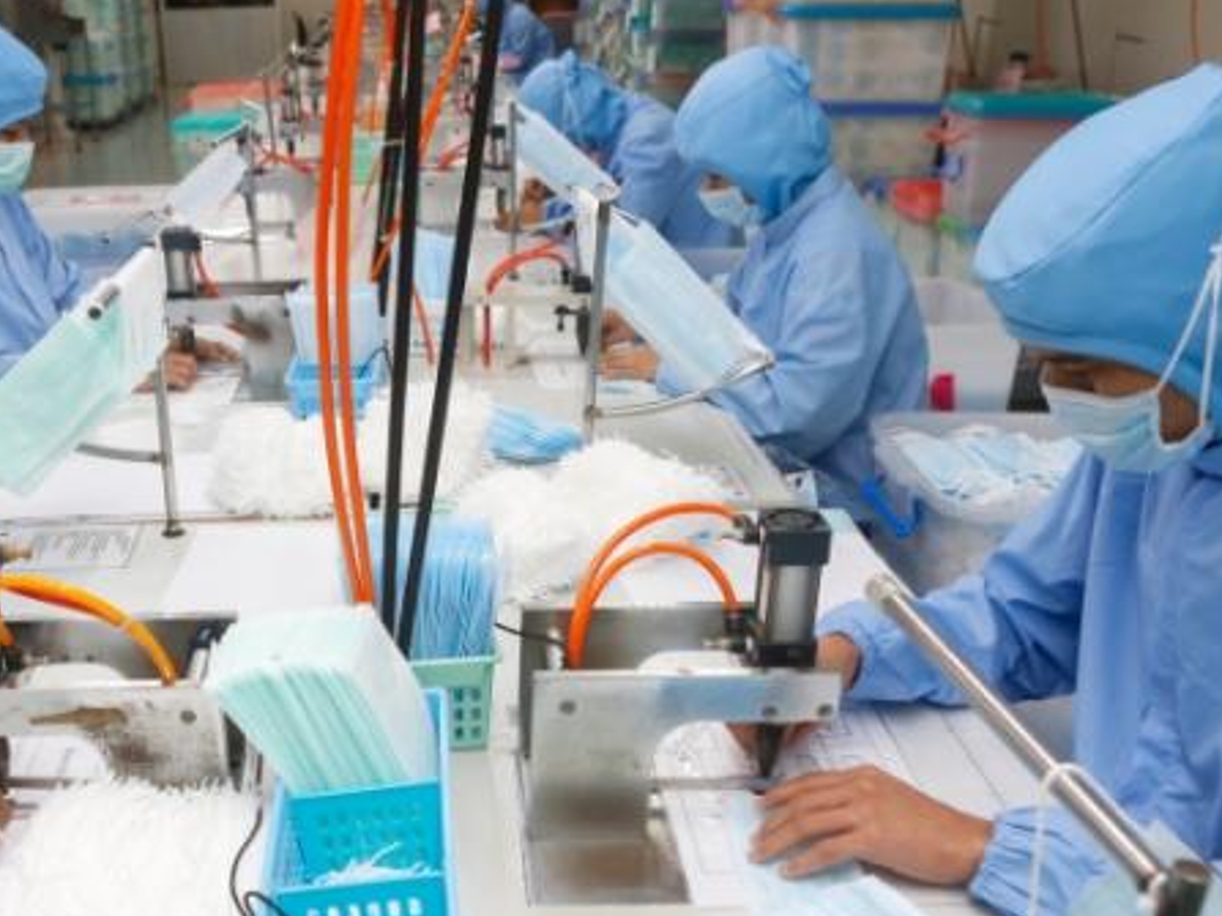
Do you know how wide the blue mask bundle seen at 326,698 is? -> I'd put it at 15.4 centimetres.
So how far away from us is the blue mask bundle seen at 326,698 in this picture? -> Looks like 99.4 centimetres.
